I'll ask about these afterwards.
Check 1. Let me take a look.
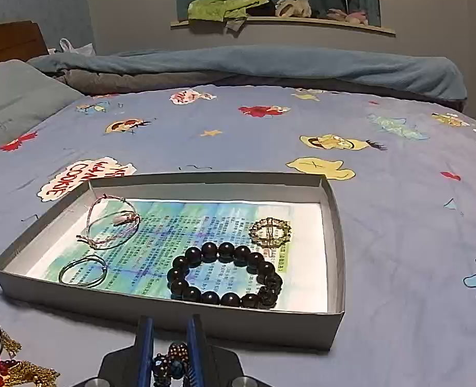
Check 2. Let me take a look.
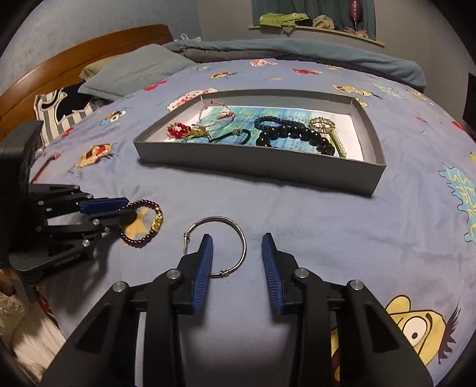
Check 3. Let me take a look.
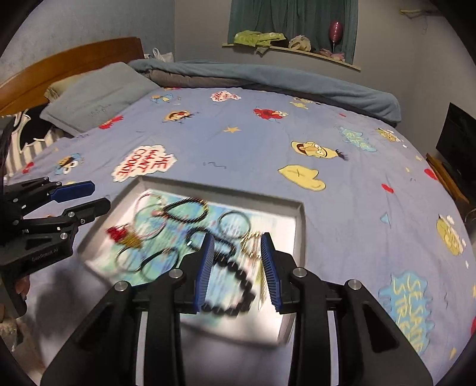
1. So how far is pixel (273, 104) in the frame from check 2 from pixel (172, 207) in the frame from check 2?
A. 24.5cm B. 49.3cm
A.
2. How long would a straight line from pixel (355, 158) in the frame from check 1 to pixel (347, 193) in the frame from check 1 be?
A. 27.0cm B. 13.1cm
B.
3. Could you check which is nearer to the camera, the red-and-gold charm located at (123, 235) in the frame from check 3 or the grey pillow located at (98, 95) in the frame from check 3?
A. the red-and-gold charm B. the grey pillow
A.
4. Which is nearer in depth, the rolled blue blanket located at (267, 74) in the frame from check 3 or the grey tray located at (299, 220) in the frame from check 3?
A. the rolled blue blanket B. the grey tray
B.
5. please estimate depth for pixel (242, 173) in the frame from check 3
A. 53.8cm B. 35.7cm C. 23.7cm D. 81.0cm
B.
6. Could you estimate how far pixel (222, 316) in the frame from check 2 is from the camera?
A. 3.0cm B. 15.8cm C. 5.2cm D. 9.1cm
D.
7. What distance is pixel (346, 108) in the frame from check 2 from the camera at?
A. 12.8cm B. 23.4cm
B.
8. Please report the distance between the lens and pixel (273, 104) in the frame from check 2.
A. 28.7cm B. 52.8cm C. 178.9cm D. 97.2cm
A.
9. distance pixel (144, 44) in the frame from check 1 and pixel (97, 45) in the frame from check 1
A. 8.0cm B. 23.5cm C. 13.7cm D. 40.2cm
D.
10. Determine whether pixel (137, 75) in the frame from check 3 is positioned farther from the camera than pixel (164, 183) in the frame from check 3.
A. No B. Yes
B.
